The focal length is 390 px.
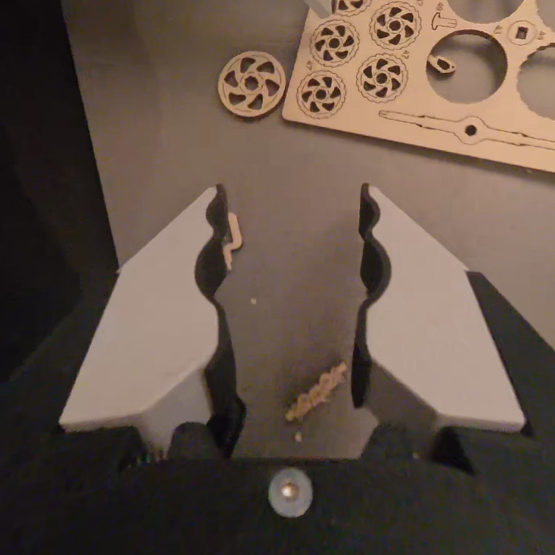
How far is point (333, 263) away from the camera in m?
0.166

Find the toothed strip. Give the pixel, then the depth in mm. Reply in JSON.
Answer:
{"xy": [317, 391], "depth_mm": 163}

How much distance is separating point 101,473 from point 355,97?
0.509 ft

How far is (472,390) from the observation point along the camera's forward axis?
0.068 metres

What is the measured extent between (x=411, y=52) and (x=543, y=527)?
0.164 meters

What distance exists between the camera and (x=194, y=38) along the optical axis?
0.176 meters

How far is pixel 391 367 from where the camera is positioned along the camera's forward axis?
0.072 metres

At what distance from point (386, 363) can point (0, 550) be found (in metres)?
0.060

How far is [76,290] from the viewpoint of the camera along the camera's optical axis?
0.605 feet

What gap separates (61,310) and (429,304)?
6.54 inches

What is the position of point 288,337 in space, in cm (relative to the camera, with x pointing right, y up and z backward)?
(0.6, -2.4, -17.0)

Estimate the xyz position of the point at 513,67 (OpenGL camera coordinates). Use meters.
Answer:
(0.097, 0.086, -0.142)

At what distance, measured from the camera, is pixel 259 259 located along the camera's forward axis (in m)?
0.171

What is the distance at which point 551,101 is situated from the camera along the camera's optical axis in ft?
0.484

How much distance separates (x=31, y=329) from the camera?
18.7cm

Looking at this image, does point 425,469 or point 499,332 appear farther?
point 499,332
